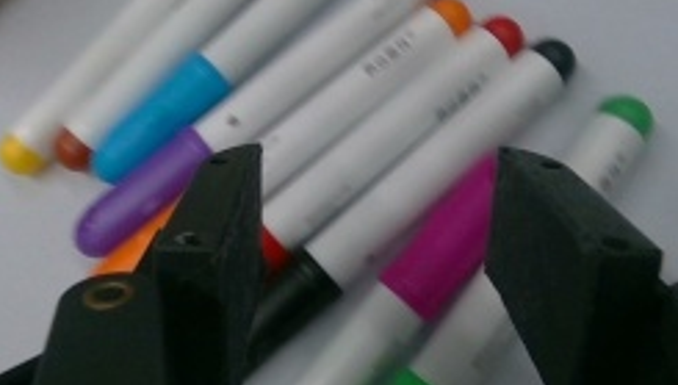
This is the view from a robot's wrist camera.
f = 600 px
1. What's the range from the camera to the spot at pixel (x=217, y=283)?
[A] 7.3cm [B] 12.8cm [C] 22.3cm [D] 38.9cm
A
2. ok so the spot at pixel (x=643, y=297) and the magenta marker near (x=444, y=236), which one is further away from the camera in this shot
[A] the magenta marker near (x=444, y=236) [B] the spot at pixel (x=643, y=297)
A
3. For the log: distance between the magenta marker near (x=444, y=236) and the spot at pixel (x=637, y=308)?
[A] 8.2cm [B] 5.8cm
A
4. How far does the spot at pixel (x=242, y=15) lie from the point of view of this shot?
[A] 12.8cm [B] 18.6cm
B
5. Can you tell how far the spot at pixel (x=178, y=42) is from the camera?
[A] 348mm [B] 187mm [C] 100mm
B
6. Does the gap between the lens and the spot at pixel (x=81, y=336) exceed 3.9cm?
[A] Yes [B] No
A
